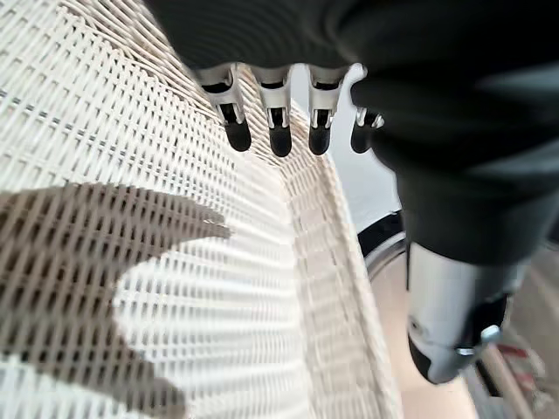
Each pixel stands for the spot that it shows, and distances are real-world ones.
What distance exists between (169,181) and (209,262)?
0.190ft

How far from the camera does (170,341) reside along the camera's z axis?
136mm

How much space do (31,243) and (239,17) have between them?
114mm

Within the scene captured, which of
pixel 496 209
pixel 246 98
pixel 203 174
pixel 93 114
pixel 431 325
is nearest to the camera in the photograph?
pixel 496 209

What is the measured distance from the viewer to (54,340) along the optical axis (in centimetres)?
10.1

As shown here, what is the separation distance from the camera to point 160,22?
68 mm

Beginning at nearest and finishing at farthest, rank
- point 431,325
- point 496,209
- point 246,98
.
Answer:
1. point 496,209
2. point 431,325
3. point 246,98

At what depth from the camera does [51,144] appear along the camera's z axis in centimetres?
12.5

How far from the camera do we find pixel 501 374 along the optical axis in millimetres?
592

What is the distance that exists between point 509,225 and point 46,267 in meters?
0.150

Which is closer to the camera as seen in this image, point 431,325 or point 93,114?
point 431,325

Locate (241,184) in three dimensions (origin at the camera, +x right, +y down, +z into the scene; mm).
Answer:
(-39, -35, 238)

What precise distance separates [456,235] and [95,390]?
135 millimetres

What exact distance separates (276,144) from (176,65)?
12.2 cm

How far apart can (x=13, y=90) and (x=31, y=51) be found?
0.029 metres

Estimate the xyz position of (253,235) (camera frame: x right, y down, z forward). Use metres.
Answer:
(-0.027, 0.009, 0.225)

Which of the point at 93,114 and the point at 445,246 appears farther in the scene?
the point at 93,114

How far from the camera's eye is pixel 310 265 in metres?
0.255

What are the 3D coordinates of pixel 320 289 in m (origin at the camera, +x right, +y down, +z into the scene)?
(0.031, 0.058, 0.242)

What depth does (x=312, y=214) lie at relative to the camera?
0.281 meters

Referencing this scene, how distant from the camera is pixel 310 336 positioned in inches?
8.85

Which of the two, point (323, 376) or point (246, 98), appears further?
point (246, 98)

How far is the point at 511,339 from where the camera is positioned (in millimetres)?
637
